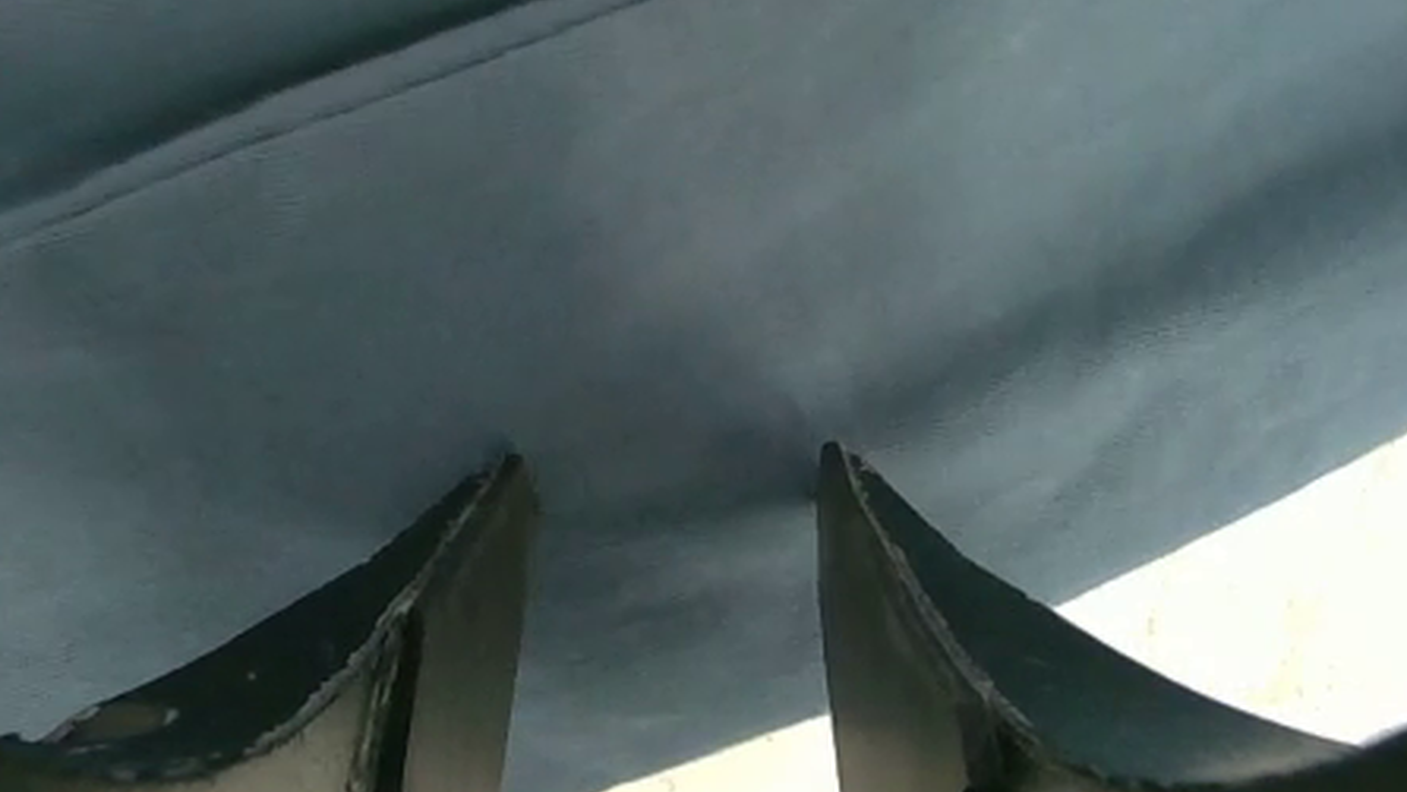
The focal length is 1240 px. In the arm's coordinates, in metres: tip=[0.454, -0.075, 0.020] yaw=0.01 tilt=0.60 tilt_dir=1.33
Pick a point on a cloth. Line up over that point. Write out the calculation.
Cloth: at (660, 45)
Where the gripper would land: (658, 474)
Gap right in the picture ~ 0.001 m
Gap up in the picture ~ 0.052 m
Picture right, in the arm's axes = (cos(yaw), sin(yaw)) = (cos(0.01), sin(0.01)) = (1.000, 0.010)
Picture up, in the arm's axes = (-sin(yaw), cos(yaw)) = (-0.010, 1.000)
Move = gap right * picture right + gap up * picture up = 0.001 * (1.000, 0.010) + 0.052 * (-0.010, 1.000) = (0.000, 0.052) m
New position = tip + move = (0.454, -0.075) + (0.000, 0.052) = (0.454, -0.023) m
Distance to move = sqrt(0.000**2 + 0.052**2) = 0.052 m
Lined up already (within 0.02 m)? 0.052 >= 0.02, so no
